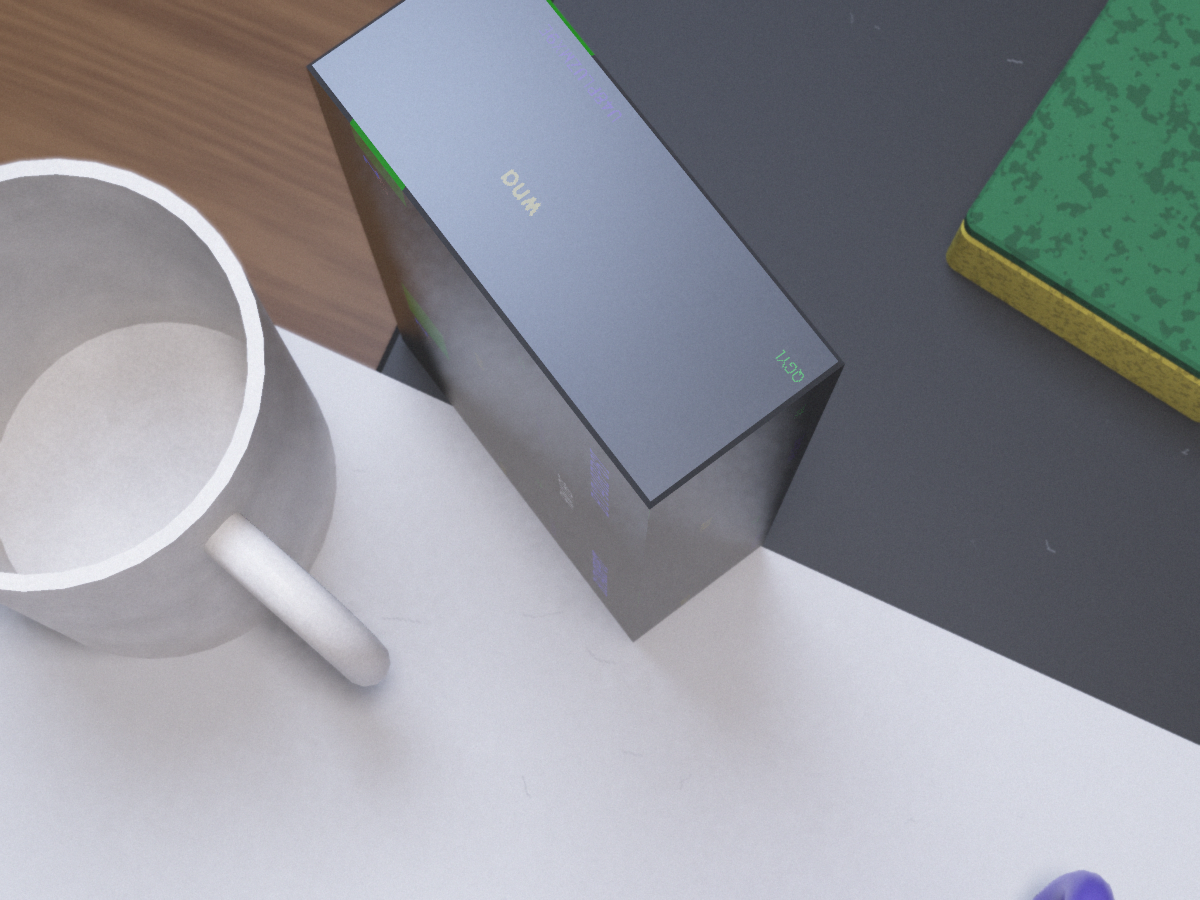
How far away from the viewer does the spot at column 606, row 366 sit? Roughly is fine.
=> 305 mm
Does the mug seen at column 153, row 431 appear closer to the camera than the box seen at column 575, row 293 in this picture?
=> no
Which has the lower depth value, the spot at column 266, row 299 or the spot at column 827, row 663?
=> the spot at column 827, row 663
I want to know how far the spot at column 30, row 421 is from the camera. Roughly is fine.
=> 465 mm
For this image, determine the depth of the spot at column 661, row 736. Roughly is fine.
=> 453 mm
